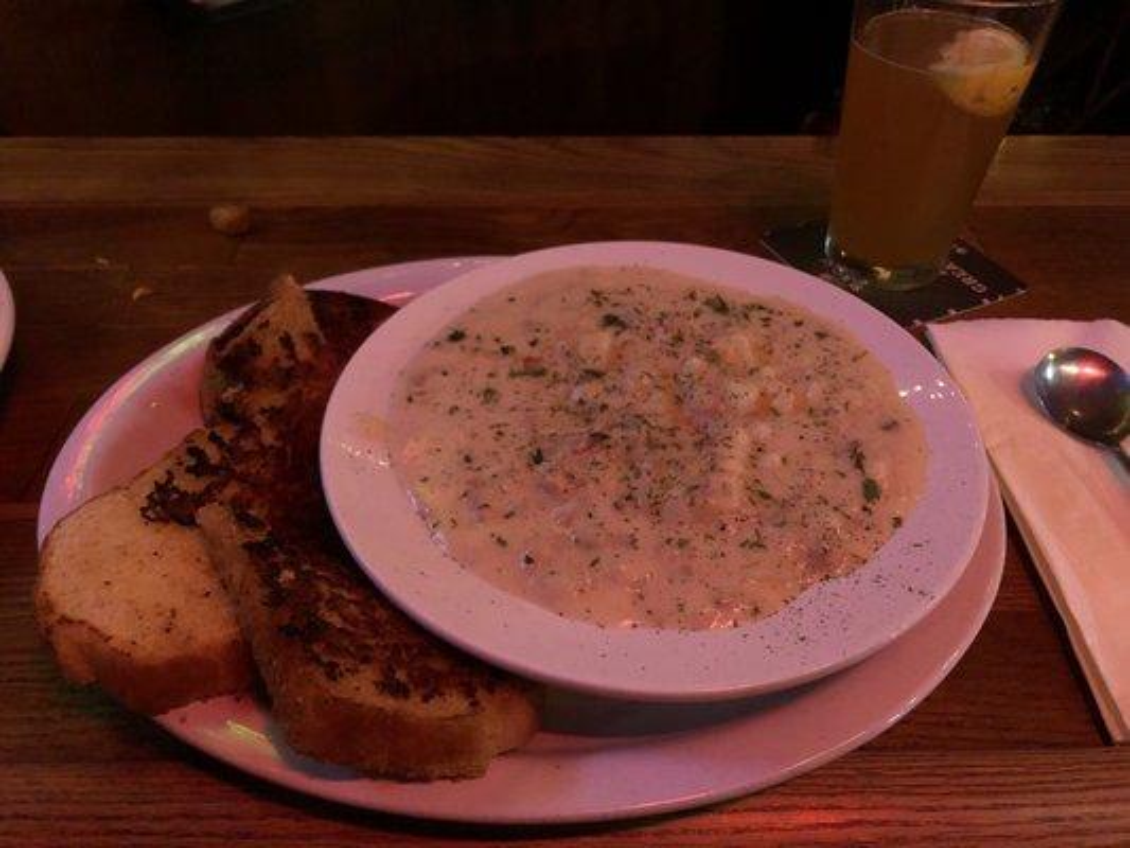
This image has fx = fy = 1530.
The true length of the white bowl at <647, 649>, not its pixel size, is 20.7 centimetres.
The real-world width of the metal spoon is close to 3.3 centimetres.
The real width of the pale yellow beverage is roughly 6.7 centimetres.
